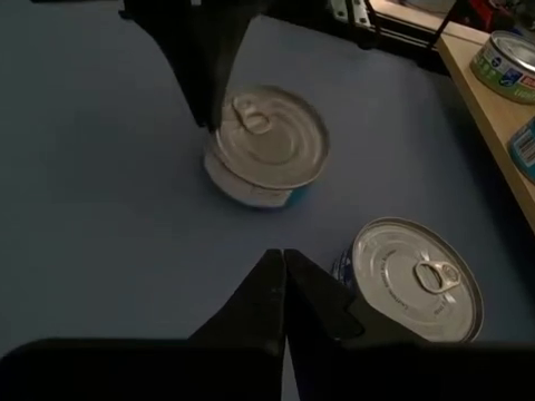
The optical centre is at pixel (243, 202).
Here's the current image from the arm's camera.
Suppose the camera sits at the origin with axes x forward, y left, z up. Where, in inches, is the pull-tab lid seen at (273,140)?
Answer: (9.2, -0.7, 1.6)
